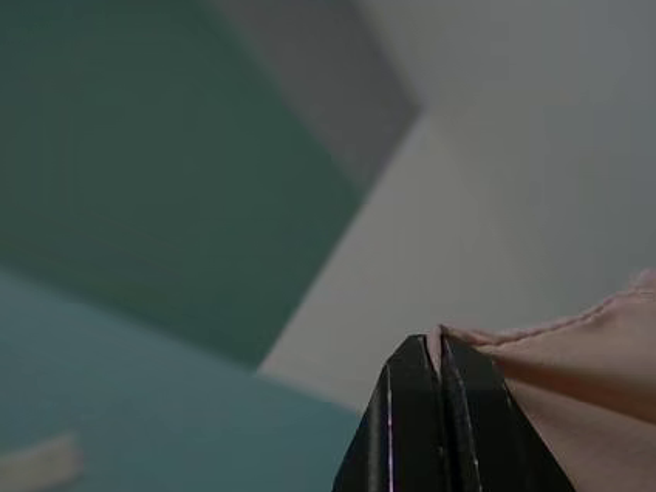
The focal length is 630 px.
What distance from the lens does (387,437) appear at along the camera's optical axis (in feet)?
0.254

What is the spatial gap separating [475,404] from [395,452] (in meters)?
0.013

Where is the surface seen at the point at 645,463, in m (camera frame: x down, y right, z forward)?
(0.034, 0.050, 0.093)

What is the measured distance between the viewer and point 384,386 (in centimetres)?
8.6

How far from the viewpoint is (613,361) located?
0.105 m

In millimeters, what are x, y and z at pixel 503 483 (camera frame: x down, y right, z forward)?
(27, 20, 70)

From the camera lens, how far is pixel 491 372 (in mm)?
88

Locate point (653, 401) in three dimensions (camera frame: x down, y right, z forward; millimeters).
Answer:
(27, 57, 104)

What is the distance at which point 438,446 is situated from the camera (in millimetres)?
76

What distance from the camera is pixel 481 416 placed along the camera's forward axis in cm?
7.9

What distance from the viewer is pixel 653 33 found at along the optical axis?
2.714ft

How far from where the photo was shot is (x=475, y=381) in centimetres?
8.5

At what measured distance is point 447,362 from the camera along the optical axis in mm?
92
